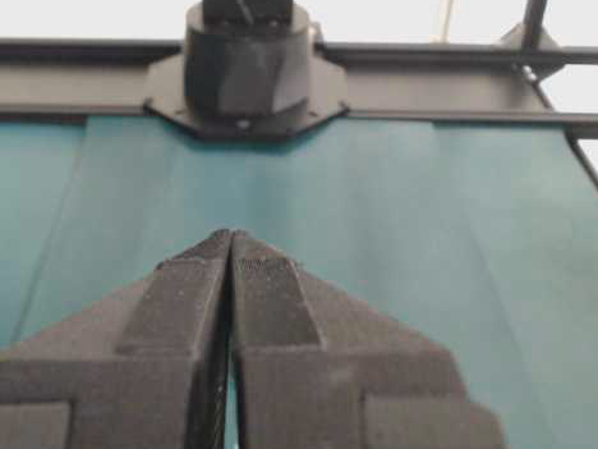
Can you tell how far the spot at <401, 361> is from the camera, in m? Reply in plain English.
The spot at <401, 361> sits 0.096 meters from the camera.
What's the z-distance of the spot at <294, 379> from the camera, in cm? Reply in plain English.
The distance from the camera to the spot at <294, 379> is 9.2 centimeters.
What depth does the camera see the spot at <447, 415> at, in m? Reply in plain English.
From where the picture was taken, the spot at <447, 415> is about 0.090 meters away.
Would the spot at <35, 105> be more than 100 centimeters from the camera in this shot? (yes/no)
no
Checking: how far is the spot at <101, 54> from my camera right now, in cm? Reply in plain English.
The camera sees the spot at <101, 54> at a depth of 87.3 centimeters.
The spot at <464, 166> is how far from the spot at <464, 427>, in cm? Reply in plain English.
Measured in 3D, the distance from the spot at <464, 427> to the spot at <464, 166> is 63.0 centimeters.
